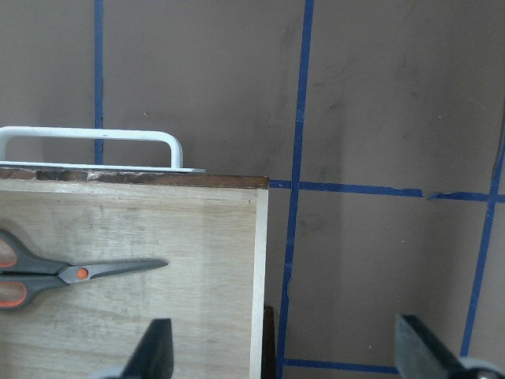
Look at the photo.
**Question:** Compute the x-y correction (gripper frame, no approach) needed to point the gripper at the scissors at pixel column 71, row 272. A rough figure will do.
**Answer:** Go 19cm to the left and 4cm down.

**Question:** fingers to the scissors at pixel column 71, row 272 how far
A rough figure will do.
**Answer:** About 26cm from the scissors at pixel column 71, row 272.

